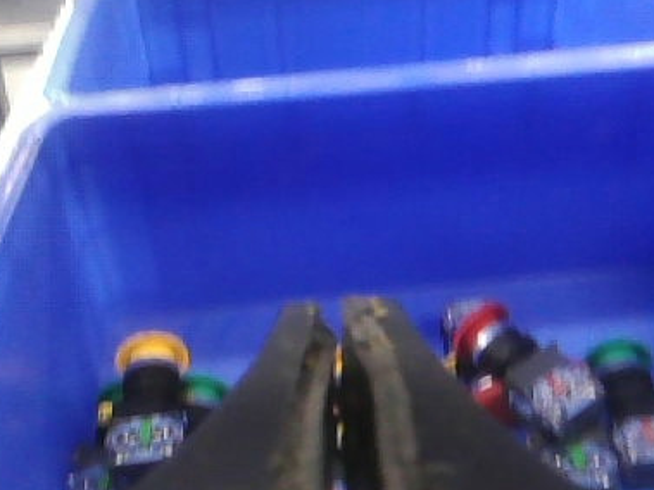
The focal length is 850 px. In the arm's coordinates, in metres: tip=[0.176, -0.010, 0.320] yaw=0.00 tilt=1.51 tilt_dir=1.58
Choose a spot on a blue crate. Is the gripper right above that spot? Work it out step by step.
Blue crate: at (7, 307)
Spot straight below the gripper: below the picture
Offset right in the picture ~ -0.144 m
Offset up in the picture ~ 0.221 m
Picture right, in the arm's axes = (cos(yaw), sin(yaw)) = (cos(0.00), sin(0.00)) = (1.000, 0.000)
Picture up, in the arm's axes = (-sin(yaw), cos(yaw)) = (0.000, 1.000)
Move = offset right * picture right + offset up * picture up = -0.144 * (1.000, 0.000) + 0.221 * (0.000, 1.000) = (-0.144, 0.221) m
Target = tip + move = (0.176, -0.010) + (-0.144, 0.221) = (0.032, 0.211) m
Length of the move = sqrt((-0.144)**2 + 0.221**2) = 0.264 m
Lined up (within 0.02 m)? 0.264 >= 0.02, so no
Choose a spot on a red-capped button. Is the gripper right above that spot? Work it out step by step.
Red-capped button: at (480, 337)
Spot straight below the gripper: below the picture
Offset right in the picture ~ 0.074 m
Offset up in the picture ~ 0.288 m
Picture right, in the arm's axes = (cos(yaw), sin(yaw)) = (cos(0.00), sin(0.00)) = (1.000, 0.000)
Picture up, in the arm's axes = (-sin(yaw), cos(yaw)) = (0.000, 1.000)
Move = offset right * picture right + offset up * picture up = 0.074 * (1.000, 0.000) + 0.288 * (0.000, 1.000) = (0.074, 0.288) m
Target = tip + move = (0.176, -0.010) + (0.074, 0.288) = (0.250, 0.278) m
Length of the move = sqrt(0.074**2 + 0.288**2) = 0.297 m
Lined up (within 0.02 m)? 0.297 >= 0.02, so no
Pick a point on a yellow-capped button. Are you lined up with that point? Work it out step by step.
Yellow-capped button: at (147, 354)
Spot straight below the gripper: below the picture
Offset right in the picture ~ -0.102 m
Offset up in the picture ~ 0.274 m
Picture right, in the arm's axes = (cos(yaw), sin(yaw)) = (cos(0.00), sin(0.00)) = (1.000, 0.000)
Picture up, in the arm's axes = (-sin(yaw), cos(yaw)) = (0.000, 1.000)
Move = offset right * picture right + offset up * picture up = -0.102 * (1.000, 0.000) + 0.274 * (0.000, 1.000) = (-0.102, 0.274) m
Target = tip + move = (0.176, -0.010) + (-0.102, 0.274) = (0.074, 0.264) m
Length of the move = sqrt((-0.102)**2 + 0.274**2) = 0.292 m
Lined up (within 0.02 m)? 0.292 >= 0.02, so no
